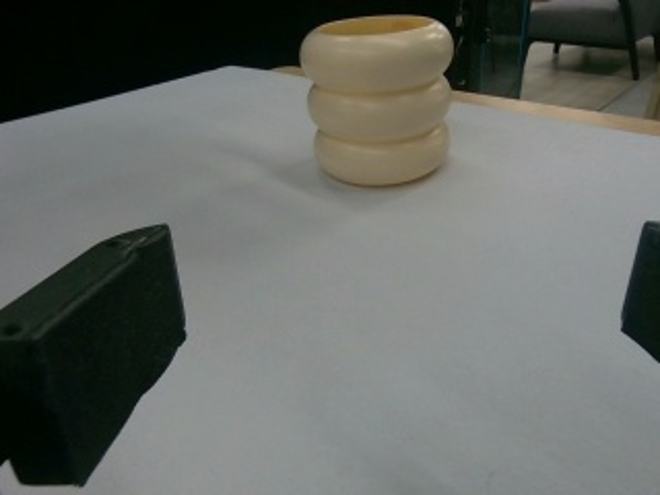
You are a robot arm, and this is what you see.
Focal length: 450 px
Find the depth of the spot at pixel [526, 254]. Measure in cm. Return JSON. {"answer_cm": 23.3}
Find the depth of the spot at pixel [102, 201]. Measure in cm. Return JSON. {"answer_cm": 34.7}
Find the depth of the spot at pixel [516, 172]. Measure in cm. Return JSON. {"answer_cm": 31.4}
Find the depth of the spot at pixel [9, 267]. Measure in cm. Return JSON. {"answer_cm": 28.4}
Find the depth of the spot at pixel [510, 104]. Measure in cm. Return JSON. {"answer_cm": 49.8}
Find the depth of the spot at pixel [203, 151]. Measure in cm. Return JSON. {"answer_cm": 41.4}
If I'm looking through this camera, how far away is the spot at pixel [502, 108] (cm)? Return JSON. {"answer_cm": 47.6}
